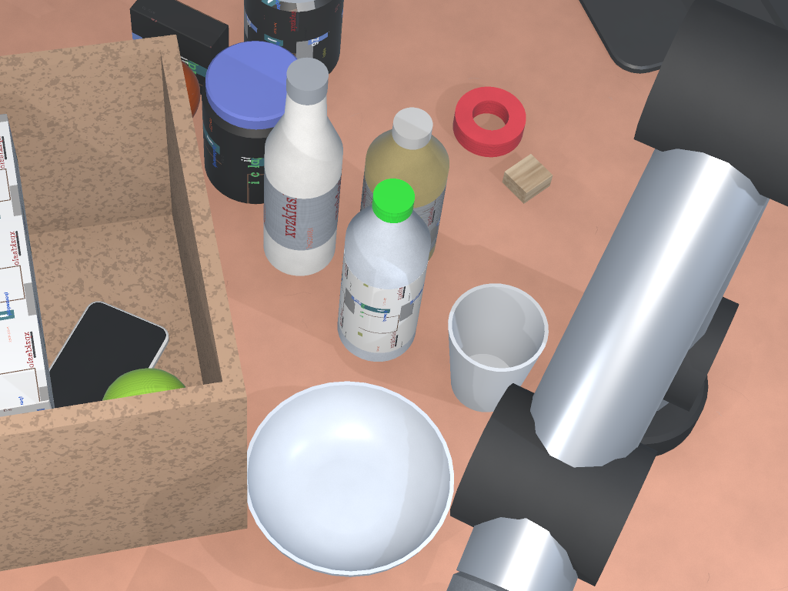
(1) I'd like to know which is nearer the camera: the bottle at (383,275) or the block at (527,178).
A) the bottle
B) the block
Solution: A) the bottle
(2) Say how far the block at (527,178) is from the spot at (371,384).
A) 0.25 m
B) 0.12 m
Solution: A) 0.25 m
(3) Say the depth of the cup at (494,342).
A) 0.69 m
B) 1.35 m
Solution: B) 1.35 m
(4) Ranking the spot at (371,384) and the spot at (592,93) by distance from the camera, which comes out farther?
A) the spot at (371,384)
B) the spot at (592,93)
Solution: B) the spot at (592,93)
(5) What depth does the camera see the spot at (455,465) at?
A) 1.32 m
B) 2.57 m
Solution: A) 1.32 m
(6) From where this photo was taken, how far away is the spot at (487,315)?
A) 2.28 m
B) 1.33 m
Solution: B) 1.33 m
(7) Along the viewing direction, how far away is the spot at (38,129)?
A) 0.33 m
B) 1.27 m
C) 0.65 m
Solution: B) 1.27 m
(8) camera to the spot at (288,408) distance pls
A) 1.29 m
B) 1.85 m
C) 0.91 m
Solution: A) 1.29 m
